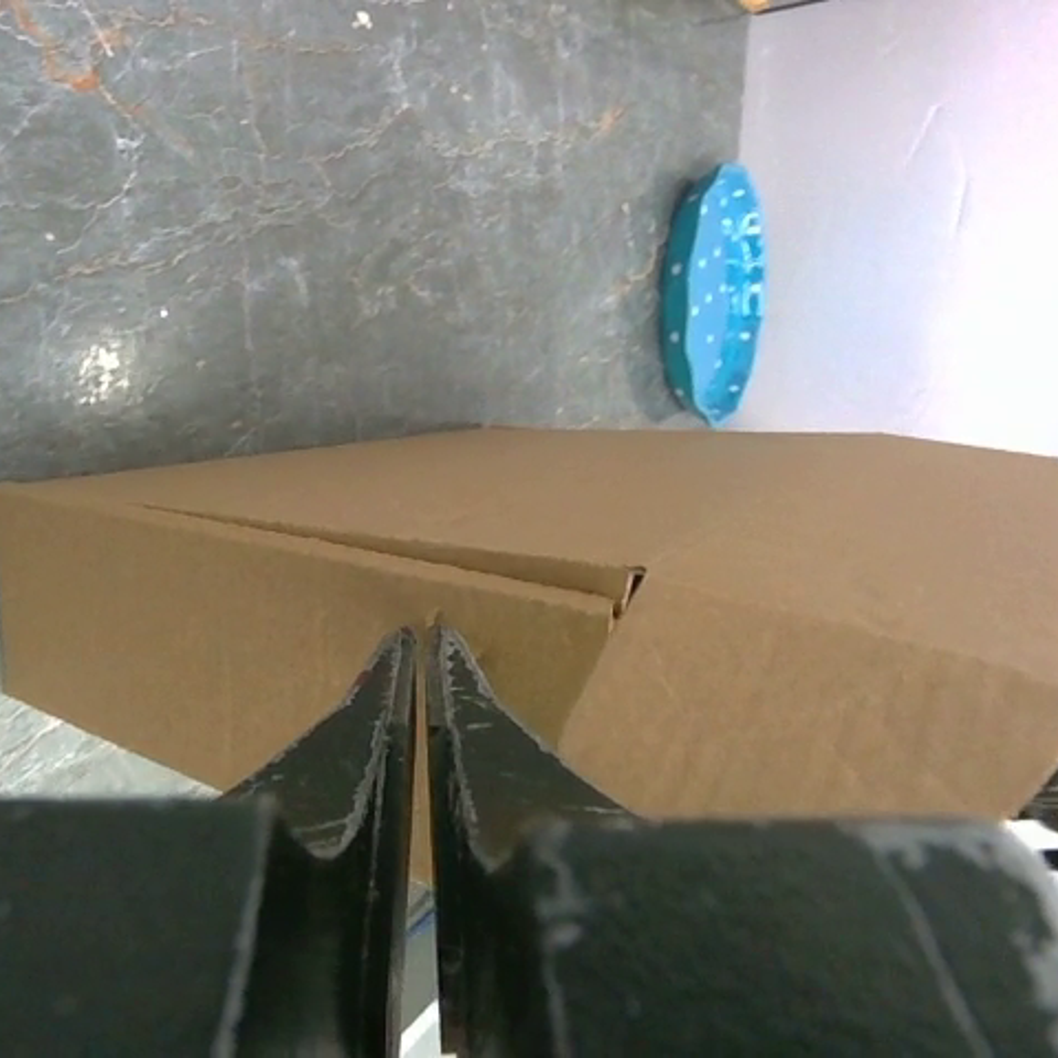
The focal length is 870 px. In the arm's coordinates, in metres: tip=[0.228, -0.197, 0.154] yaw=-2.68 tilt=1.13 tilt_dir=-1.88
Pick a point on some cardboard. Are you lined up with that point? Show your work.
Cardboard: at (741, 622)
Where the gripper would land if lowered vertically: (419, 639)
Error right in the picture ≈ 0.005 m
Error up in the picture ≈ 0.010 m
Picture right, in the arm's axes = (cos(yaw), sin(yaw)) = (cos(-2.68), sin(-2.68)) = (-0.895, -0.445)
Picture up, in the arm's axes = (-sin(yaw), cos(yaw)) = (0.445, -0.895)
Move = error right * picture right + error up * picture up = 0.005 * (-0.895, -0.445) + 0.010 * (0.445, -0.895) = (0.000, -0.011) m
New position = tip + move = (0.228, -0.197) + (0.000, -0.011) = (0.228, -0.208) m
Distance to move = sqrt(0.000^2 + (-0.011)^2) = 0.011 m
Lined up (within 0.02 m)? 0.011 < 0.02, so yes
